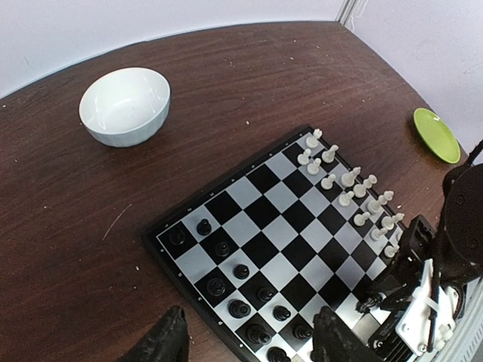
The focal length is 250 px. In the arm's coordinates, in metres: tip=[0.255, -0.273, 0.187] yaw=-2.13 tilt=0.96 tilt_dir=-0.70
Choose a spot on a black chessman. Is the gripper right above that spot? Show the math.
Black chessman: pixel (257, 335)
Going straight down, the gripper lands at: (220, 320)
Offset right in the picture ≈ 0.038 m
Offset up in the picture ≈ -0.015 m
Picture right, in the arm's axes = (cos(yaw), sin(yaw)) = (cos(-2.13), sin(-2.13)) = (-0.531, -0.848)
Picture up, in the arm's axes = (-sin(yaw), cos(yaw)) = (0.848, -0.531)
Move = offset right × picture right + offset up × picture up = 0.038 × (-0.531, -0.848) + (-0.015) × (0.848, -0.531) = (-0.033, -0.024) m
Goal = tip + move = (0.255, -0.273) + (-0.033, -0.024) = (0.222, -0.297) m
Length of the move = √((-0.033)² + (-0.024)²) = 0.041 m
Lined up (within 0.02 m)? 0.041 ≥ 0.02, so no
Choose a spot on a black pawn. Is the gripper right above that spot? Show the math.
Black pawn: pixel (238, 308)
Going straight down, the gripper lands at: (220, 320)
Offset right in the picture ≈ 0.018 m
Offset up in the picture ≈ 0.013 m
Picture right, in the arm's axes = (cos(yaw), sin(yaw)) = (cos(-2.13), sin(-2.13)) = (-0.531, -0.848)
Picture up, in the arm's axes = (-sin(yaw), cos(yaw)) = (0.848, -0.531)
Move = offset right × picture right + offset up × picture up = 0.018 × (-0.531, -0.848) + 0.013 × (0.848, -0.531) = (0.001, -0.022) m
Goal = tip + move = (0.255, -0.273) + (0.001, -0.022) = (0.256, -0.295) m
Length of the move = √(0.001² + (-0.022)²) = 0.022 m
Lined up (within 0.02 m)? 0.022 ≥ 0.02, so no
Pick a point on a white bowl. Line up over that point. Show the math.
White bowl: pixel (124, 105)
Going straight down, the gripper lands at: (220, 320)
Offset right in the picture ≈ -0.157 m
Offset up in the picture ≈ 0.259 m
Picture right, in the arm's axes = (cos(yaw), sin(yaw)) = (cos(-2.13), sin(-2.13)) = (-0.531, -0.848)
Picture up, in the arm's axes = (-sin(yaw), cos(yaw)) = (0.848, -0.531)
Move = offset right × picture right + offset up × picture up = -0.157 × (-0.531, -0.848) + 0.259 × (0.848, -0.531) = (0.303, -0.004) m
Goal = tip + move = (0.255, -0.273) + (0.303, -0.004) = (0.558, -0.277) m
Length of the move = √(0.303² + (-0.004)²) = 0.303 m
Lined up before moving (within 0.02 m)? 0.303 ≥ 0.02, so no
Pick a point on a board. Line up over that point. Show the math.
Board: pixel (285, 228)
Going straight down, the gripper lands at: (220, 320)
Offset right in the picture ≈ 0.070 m
Offset up in the picture ≈ 0.104 m
Picture right, in the arm's axes = (cos(yaw), sin(yaw)) = (cos(-2.13), sin(-2.13)) = (-0.531, -0.848)
Picture up, in the arm's axes = (-sin(yaw), cos(yaw)) = (0.848, -0.531)
Move = offset right × picture right + offset up × picture up = 0.070 × (-0.531, -0.848) + 0.104 × (0.848, -0.531) = (0.051, -0.115) m
Goal = tip + move = (0.255, -0.273) + (0.051, -0.115) = (0.306, -0.388) m
Length of the move = √(0.051² + (-0.115)²) = 0.126 m
Lined up before moving (within 0.02 m)? 0.126 ≥ 0.02, so no
